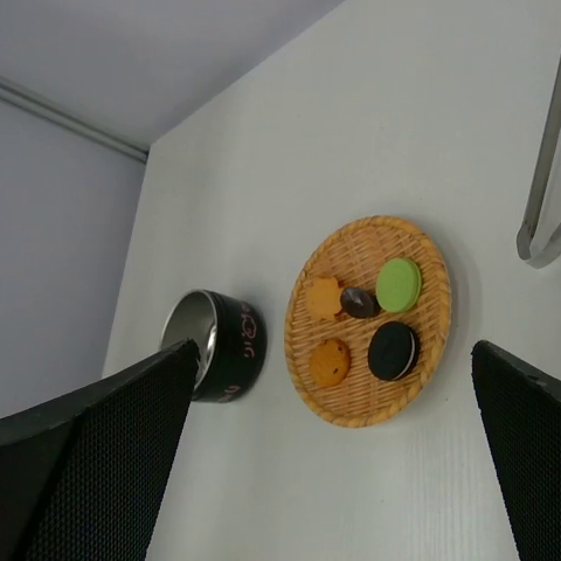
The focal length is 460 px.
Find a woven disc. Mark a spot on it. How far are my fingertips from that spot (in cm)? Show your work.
Where the fingertips would meet: at (330, 346), depth ≈ 14.9 cm
Woven disc: at (351, 256), depth ≈ 41.4 cm
Forward = object depth − fingertip depth = 41.4 − 14.9 = 26.5 cm
Right of the fingertips ≈ 1.2 cm
Down from the fingertips ≈ -4.5 cm
Total distance = √(forward² + right² + down²) = √(26.5² + 1.2² + (-4.5)²) = 26.9 cm
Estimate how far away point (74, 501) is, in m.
0.082
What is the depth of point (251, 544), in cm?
43.0
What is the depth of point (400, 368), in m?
0.335
